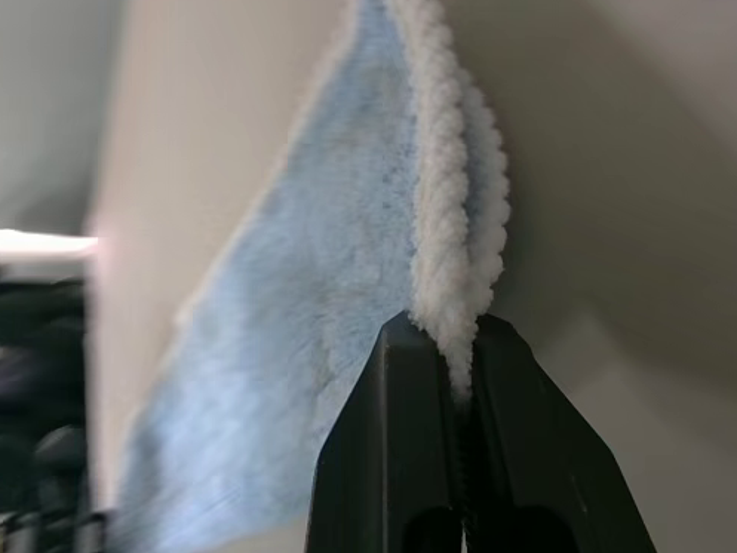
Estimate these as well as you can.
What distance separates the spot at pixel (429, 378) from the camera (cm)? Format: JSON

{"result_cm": 7.0}

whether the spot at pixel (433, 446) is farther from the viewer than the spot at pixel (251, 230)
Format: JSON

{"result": false}

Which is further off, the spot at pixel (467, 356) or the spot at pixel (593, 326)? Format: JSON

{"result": "spot at pixel (593, 326)"}

